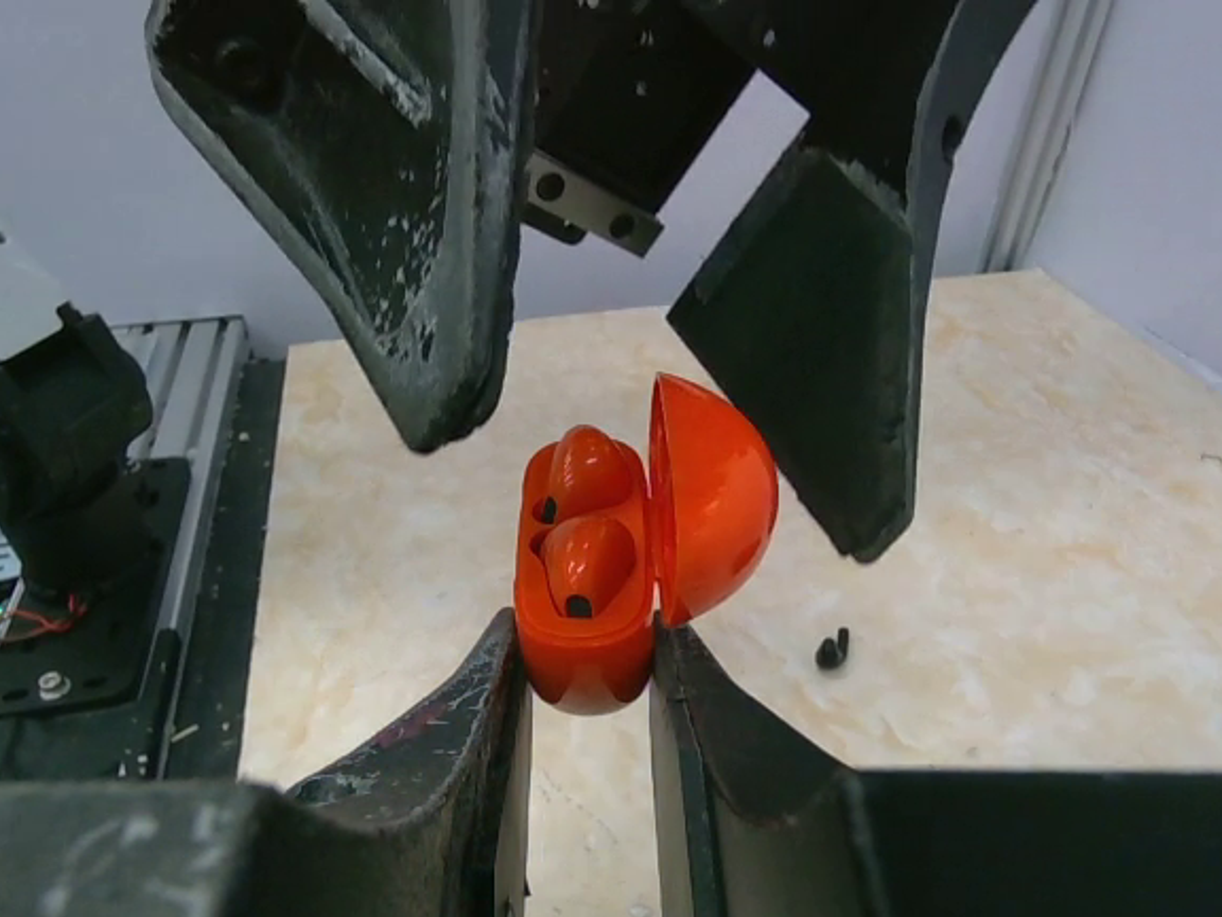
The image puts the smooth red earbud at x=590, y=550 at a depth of 115 millimetres.
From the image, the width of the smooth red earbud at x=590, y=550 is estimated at 13 millimetres.
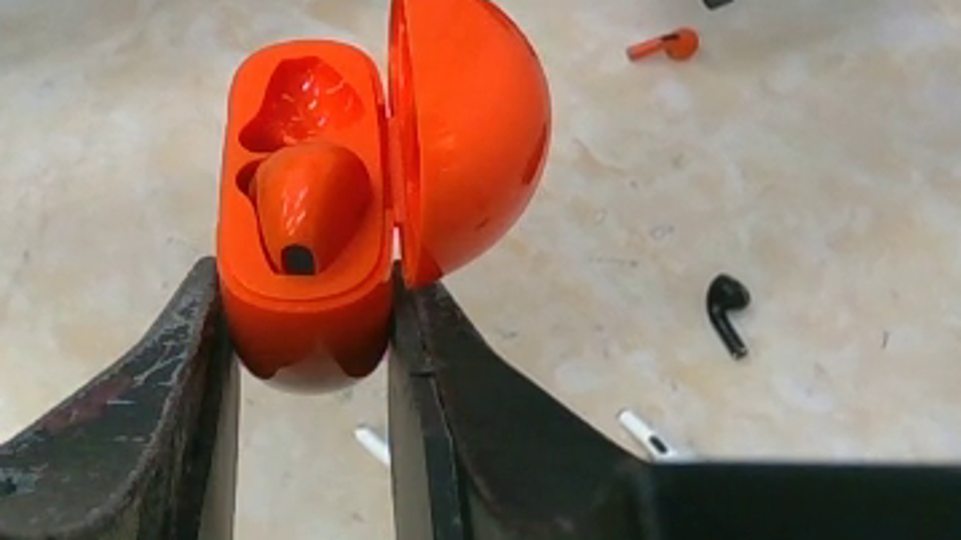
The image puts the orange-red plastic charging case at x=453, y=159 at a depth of 110 millimetres.
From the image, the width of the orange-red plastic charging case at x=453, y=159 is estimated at 46 millimetres.
